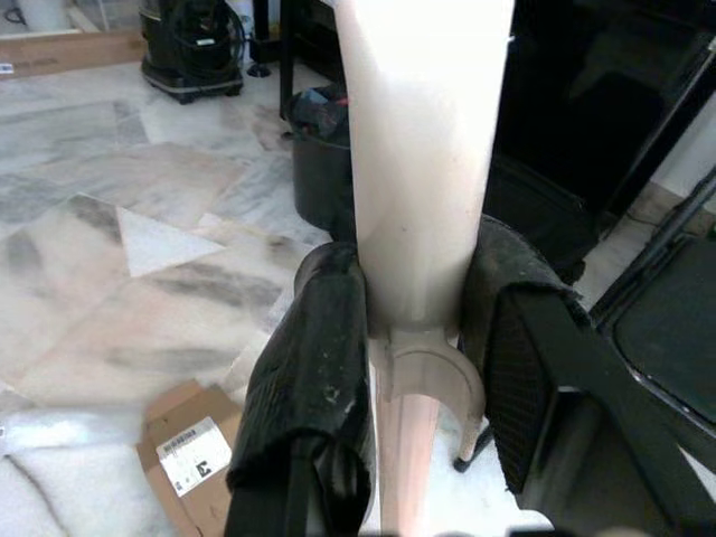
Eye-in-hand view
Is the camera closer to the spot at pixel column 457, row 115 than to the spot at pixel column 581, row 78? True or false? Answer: True.
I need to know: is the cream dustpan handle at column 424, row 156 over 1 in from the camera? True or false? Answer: True.
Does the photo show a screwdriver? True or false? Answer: False.
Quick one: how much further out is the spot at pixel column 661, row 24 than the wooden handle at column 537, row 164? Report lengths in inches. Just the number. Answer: Can't see any wooden handle.
